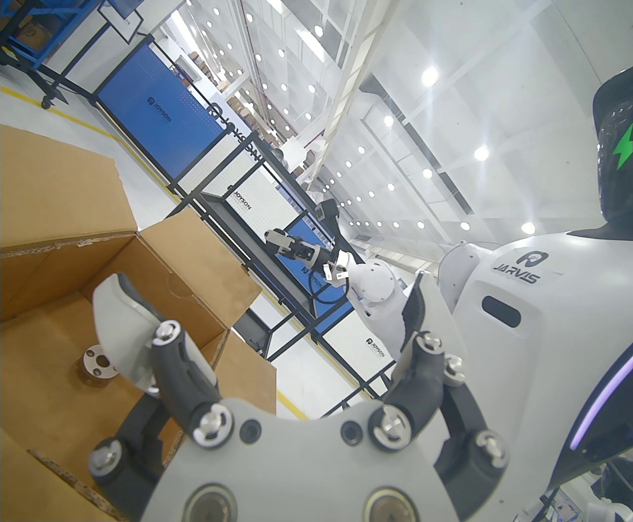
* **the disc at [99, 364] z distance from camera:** 32.3 cm
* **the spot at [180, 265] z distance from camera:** 40.3 cm
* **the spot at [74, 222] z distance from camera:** 26.3 cm
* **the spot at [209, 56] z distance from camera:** 501.5 cm
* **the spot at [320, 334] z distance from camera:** 338.1 cm
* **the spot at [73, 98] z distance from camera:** 229.8 cm
